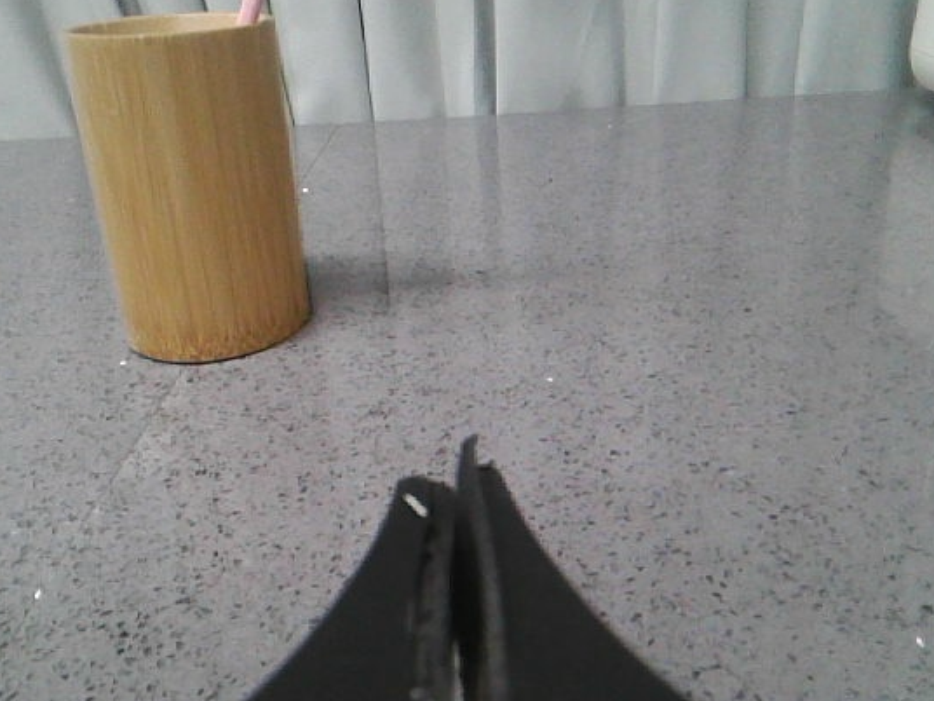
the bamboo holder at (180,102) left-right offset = left by 9.7 cm
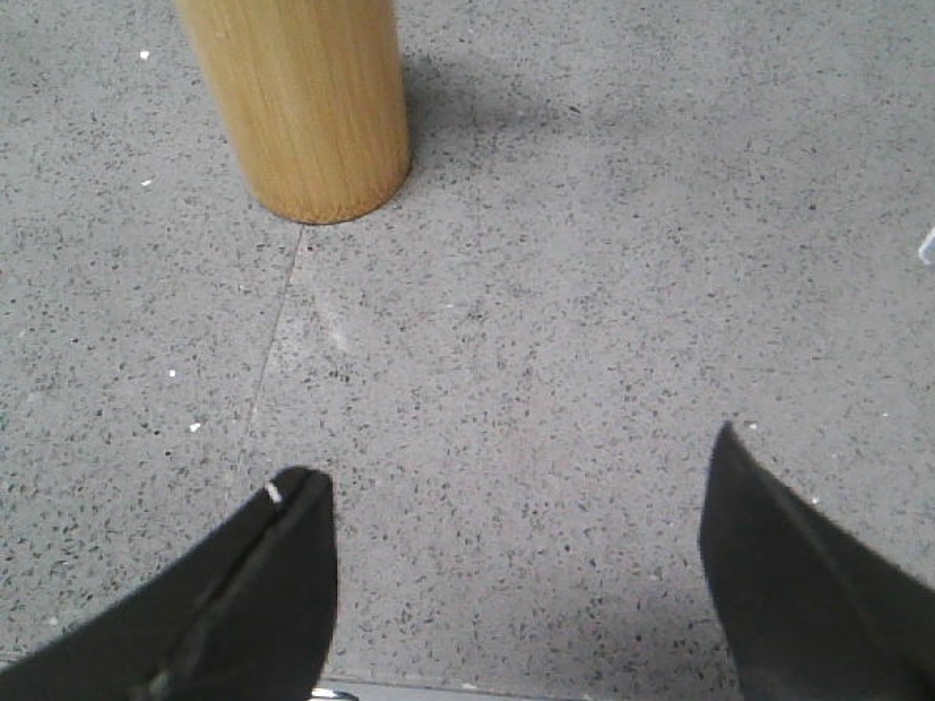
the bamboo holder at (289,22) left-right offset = left by 7.6 cm
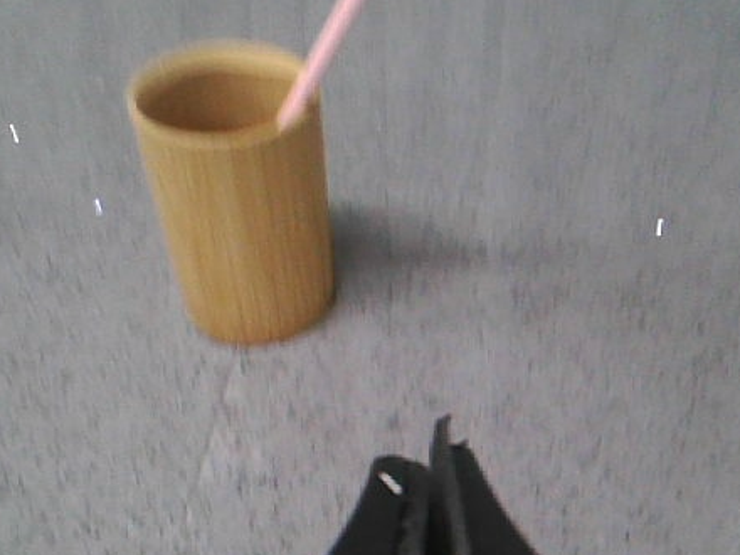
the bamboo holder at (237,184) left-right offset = left by 7.6 cm
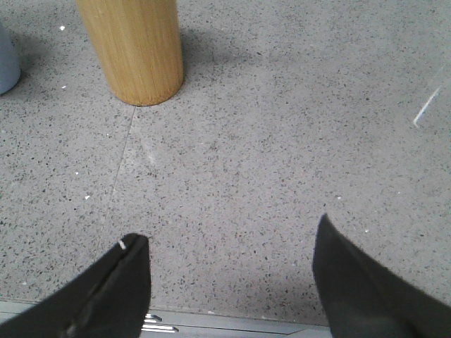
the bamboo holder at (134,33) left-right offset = left by 7.4 cm
